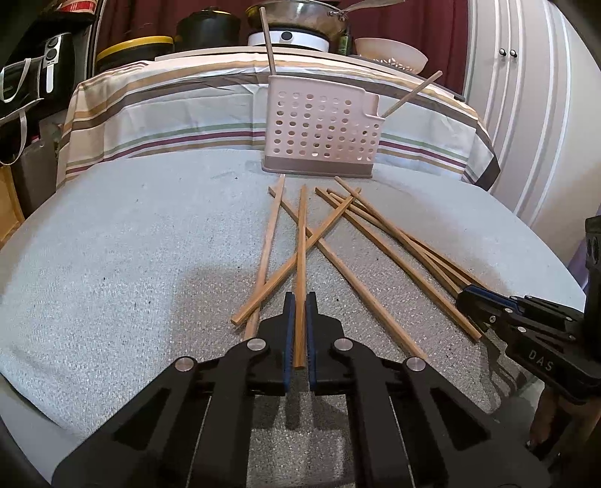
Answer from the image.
nearest pick (the spot at pixel <373, 370>, the spot at pixel <334, 285>)	the spot at pixel <373, 370>
lens-to-spot at pixel <212, 381> distance	0.06 meters
lens-to-spot at pixel <491, 276> distance	0.19 meters
range to the spot at pixel <276, 81>	0.25 meters
the spot at pixel <164, 183> depth value	0.27 meters
the spot at pixel <106, 201> z-depth	0.22 meters
